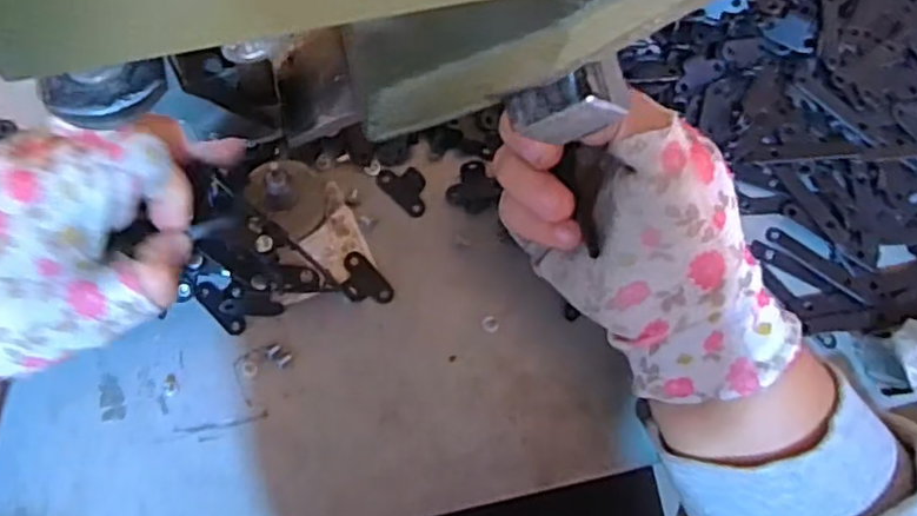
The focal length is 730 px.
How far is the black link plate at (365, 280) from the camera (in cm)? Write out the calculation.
Opposite edges: (347, 253), (389, 303)
Actual span ≈ 3.1 cm
Span in pixels = √((389 − 347)² + (303 − 253)²) = 65 px
Distance = focal length × actual span / span in pixels = 730 × 3.1 / 65 = 34.8 cm
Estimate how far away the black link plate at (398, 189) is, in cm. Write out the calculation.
Opposite edges: (379, 172), (424, 213)
Actual span ≈ 3.0 cm
Span in pixels = √((424 − 379)² + (213 − 172)²) = 61 px
Distance = focal length × actual span / span in pixels = 730 × 3.0 / 61 = 35.9 cm
